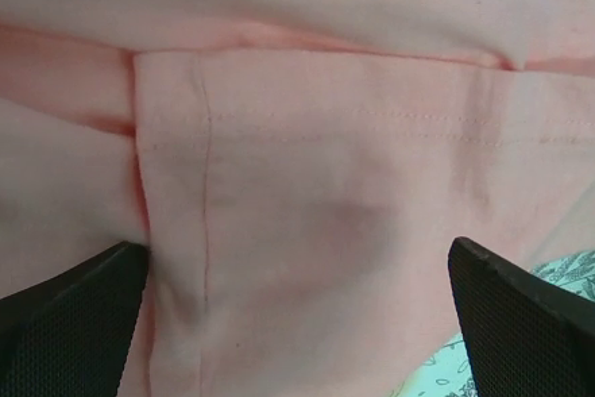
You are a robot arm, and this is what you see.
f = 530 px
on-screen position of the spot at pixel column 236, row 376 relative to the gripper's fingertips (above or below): Below.
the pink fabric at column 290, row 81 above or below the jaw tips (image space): Above.
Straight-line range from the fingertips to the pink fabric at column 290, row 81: 5 centimetres.
